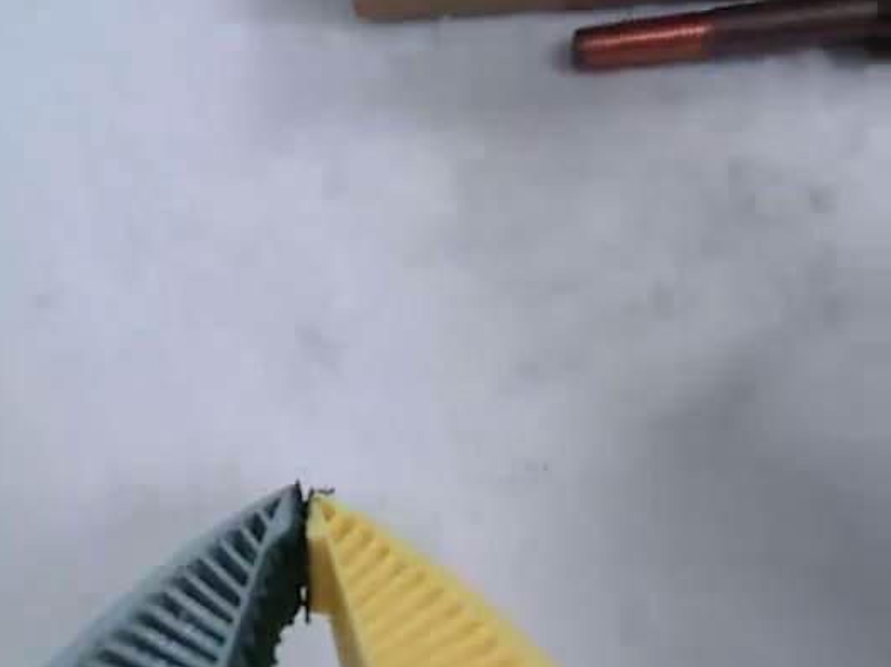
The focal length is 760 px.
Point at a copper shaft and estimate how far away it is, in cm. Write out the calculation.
Pixel: (671, 39)
Opposite edges: (727, 6), (731, 58)
Size in the image = sqrt((731 - 727)**2 + (58 - 6)**2) = 52 px
True size ~ 1.4 cm
Depth = focal length * true size / size in the image = 760 * 1.4 / 52 = 20.5 cm
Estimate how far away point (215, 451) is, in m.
0.212
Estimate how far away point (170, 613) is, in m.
0.101
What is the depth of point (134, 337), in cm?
22.9
